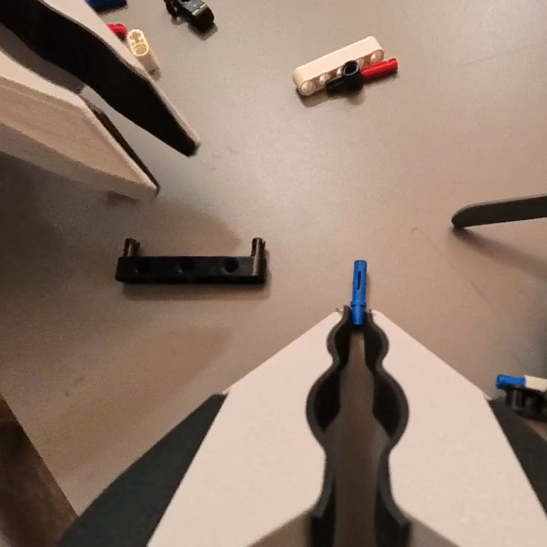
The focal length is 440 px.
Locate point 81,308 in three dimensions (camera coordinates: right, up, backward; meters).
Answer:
(-0.068, -0.016, -0.181)

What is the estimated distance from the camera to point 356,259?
164 mm

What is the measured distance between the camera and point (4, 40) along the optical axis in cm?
16.5

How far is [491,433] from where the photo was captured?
0.074 metres

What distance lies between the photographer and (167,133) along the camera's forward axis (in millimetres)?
163

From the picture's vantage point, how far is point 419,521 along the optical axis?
59mm

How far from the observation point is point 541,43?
187 mm

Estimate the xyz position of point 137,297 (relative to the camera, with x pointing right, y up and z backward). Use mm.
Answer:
(-48, -12, -178)

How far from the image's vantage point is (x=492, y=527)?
0.056 m

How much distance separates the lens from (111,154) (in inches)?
5.39

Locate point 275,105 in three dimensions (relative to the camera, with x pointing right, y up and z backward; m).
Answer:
(0.005, 0.067, -0.203)

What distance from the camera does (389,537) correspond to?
6.6 centimetres
